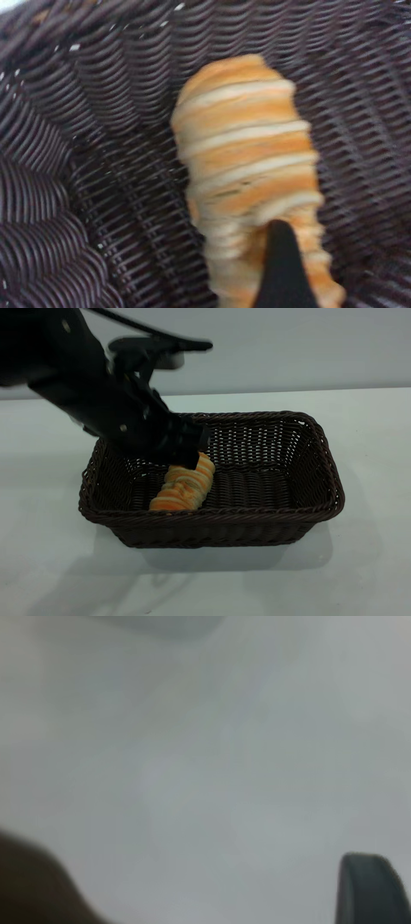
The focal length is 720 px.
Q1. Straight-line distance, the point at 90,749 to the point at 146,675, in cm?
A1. approx. 6.3 cm

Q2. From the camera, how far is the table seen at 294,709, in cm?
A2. approx. 46.7 cm

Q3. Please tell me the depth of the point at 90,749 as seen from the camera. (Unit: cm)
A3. approx. 45.5 cm

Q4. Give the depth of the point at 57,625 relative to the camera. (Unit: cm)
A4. approx. 48.6 cm

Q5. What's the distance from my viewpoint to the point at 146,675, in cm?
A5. approx. 47.4 cm

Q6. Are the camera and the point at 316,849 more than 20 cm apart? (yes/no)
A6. yes

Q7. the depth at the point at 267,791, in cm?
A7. approx. 44.7 cm

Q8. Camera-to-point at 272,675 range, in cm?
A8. approx. 47.6 cm

